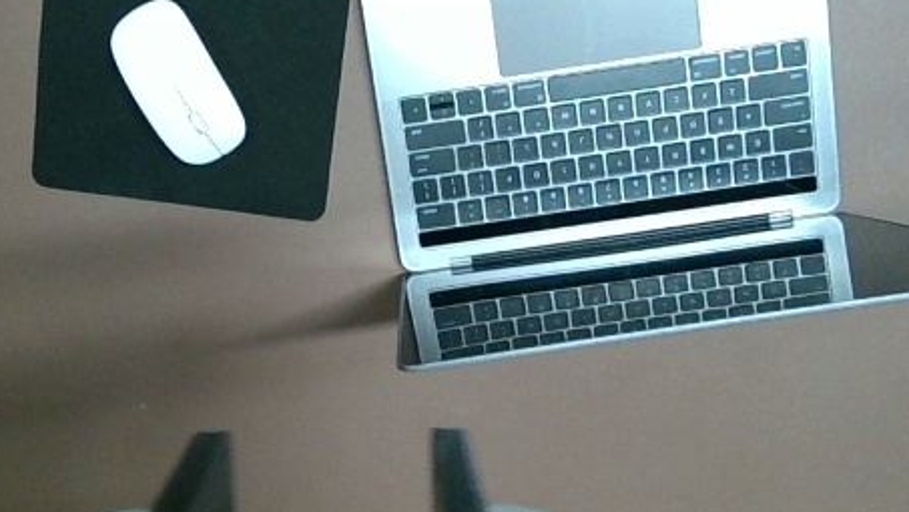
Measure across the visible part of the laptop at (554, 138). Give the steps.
Physical size ≈ 30.3 cm
Edge pixels: (386, 161), (833, 101)
Apparent size = sqrt((833 - 386)^2 + (161 - 101)^2) = 451 px
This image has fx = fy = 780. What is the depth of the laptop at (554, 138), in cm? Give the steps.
Depth = focal length * physical size / apparent size = 780 * 30.3 / 451 = 52.4 cm
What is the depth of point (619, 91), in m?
0.52
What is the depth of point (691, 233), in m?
0.53
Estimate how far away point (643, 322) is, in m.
0.37
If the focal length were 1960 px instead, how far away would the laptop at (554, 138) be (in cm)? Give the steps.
Depth = focal length * physical size / apparent size = 1960 * 30.3 / 451 = 131.7 cm
